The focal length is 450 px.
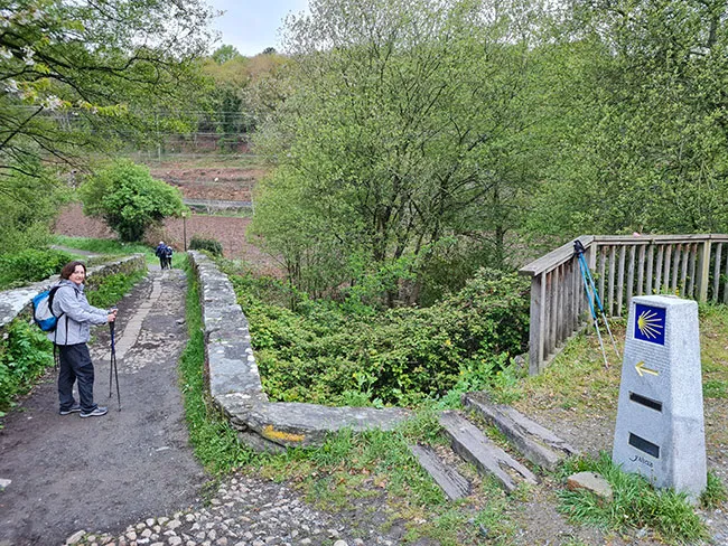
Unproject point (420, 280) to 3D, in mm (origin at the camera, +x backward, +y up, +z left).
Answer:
(-11820, -189, -1470)

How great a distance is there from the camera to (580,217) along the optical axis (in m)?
8.16

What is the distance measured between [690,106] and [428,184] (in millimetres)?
5495

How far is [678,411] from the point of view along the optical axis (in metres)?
2.66

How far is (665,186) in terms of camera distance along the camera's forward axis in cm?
746

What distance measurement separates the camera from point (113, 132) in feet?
35.3

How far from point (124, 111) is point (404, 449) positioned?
22.9 feet

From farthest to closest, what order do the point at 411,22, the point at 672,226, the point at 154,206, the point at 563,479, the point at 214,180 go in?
the point at 214,180, the point at 154,206, the point at 411,22, the point at 672,226, the point at 563,479

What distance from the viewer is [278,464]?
145 inches

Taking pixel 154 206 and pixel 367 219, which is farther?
pixel 154 206

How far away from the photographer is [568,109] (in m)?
10.8

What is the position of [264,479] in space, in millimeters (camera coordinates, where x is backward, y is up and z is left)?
(-3584, -1629, 781)

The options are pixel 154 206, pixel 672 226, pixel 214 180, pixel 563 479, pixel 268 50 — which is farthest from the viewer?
pixel 268 50

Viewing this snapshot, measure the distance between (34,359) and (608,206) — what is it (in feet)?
30.7

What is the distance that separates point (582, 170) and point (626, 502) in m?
7.11

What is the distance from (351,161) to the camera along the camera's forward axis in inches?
413

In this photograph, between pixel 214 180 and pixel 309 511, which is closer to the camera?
pixel 309 511

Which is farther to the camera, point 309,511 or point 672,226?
point 672,226

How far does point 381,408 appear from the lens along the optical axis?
175 inches

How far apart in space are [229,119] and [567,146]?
6807cm

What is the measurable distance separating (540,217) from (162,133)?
9766mm

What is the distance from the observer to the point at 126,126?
33.8ft

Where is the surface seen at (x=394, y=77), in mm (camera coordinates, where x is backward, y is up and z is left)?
(-10984, 4721, -744)
